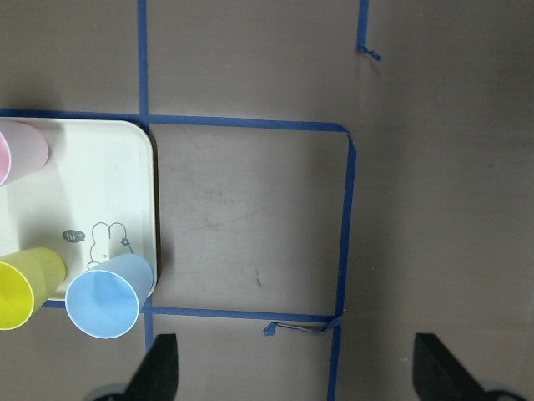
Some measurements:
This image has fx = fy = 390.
The three-part move needed to put the fingertips on the IKEA cup at [22, 145] is 10.5 inches to the left, 3.5 inches up and 9.6 inches forward.
